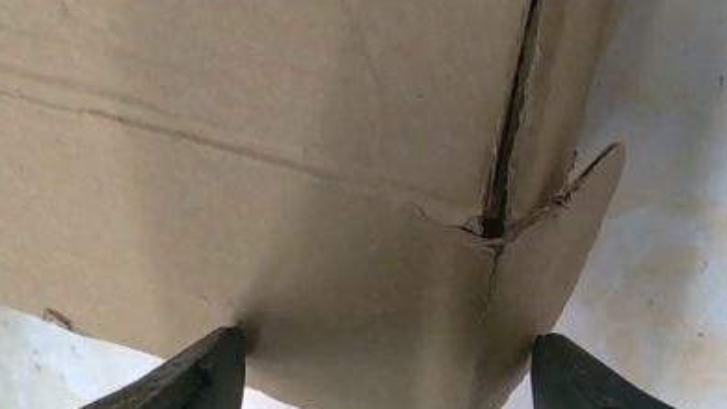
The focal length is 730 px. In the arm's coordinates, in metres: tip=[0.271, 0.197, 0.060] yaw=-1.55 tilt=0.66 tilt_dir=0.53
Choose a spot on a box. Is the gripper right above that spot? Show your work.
Box: pixel (164, 73)
Going straight down, the gripper lands at: (379, 353)
Error right in the picture ≈ -0.036 m
Error up in the picture ≈ 0.056 m
Picture right, in the arm's axes = (cos(yaw), sin(yaw)) = (cos(-1.55), sin(-1.55)) = (0.021, -1.000)
Picture up, in the arm's axes = (-sin(yaw), cos(yaw)) = (1.000, 0.021)
Move = error right · picture right + error up · picture up = -0.036 · (0.021, -1.000) + 0.056 · (1.000, 0.021) = (0.055, 0.037) m
New position = tip + move = (0.271, 0.197) + (0.055, 0.037) = (0.326, 0.234) m
Distance to move = √(0.055² + 0.037²) = 0.066 m
Lined up (within 0.02 m)? 0.066 ≥ 0.02, so no
